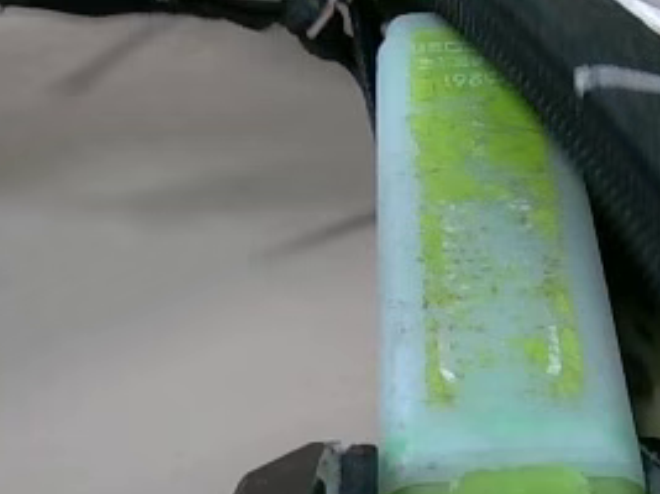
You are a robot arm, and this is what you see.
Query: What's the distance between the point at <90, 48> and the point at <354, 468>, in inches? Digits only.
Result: 9.2
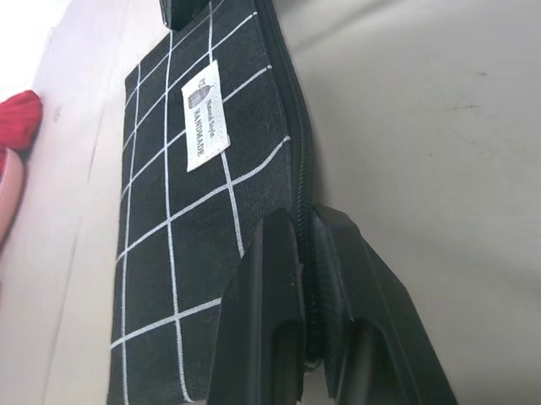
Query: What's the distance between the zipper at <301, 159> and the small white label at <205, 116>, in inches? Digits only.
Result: 2.5
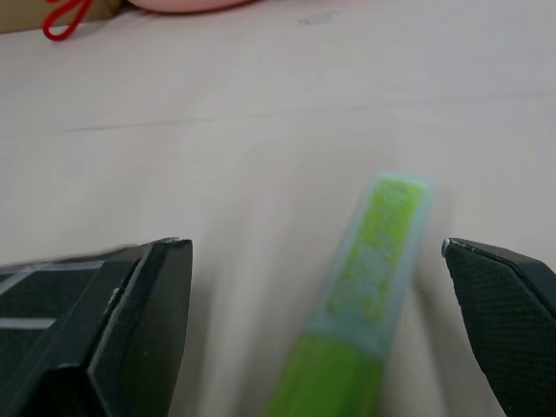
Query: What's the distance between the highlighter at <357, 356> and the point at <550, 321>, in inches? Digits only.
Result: 2.0
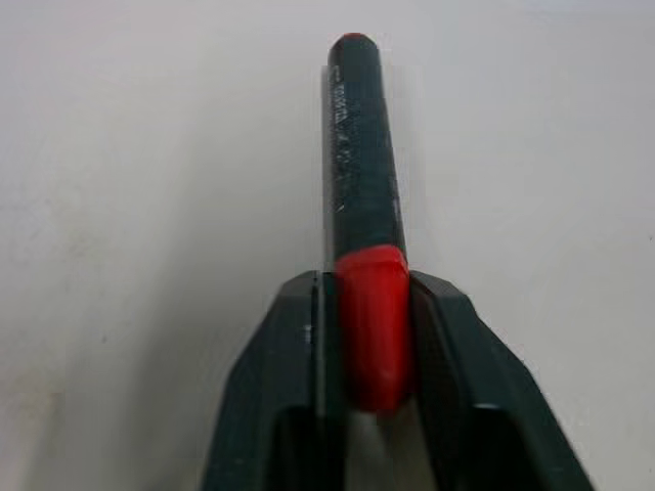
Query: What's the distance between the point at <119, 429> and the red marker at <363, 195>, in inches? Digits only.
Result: 3.0
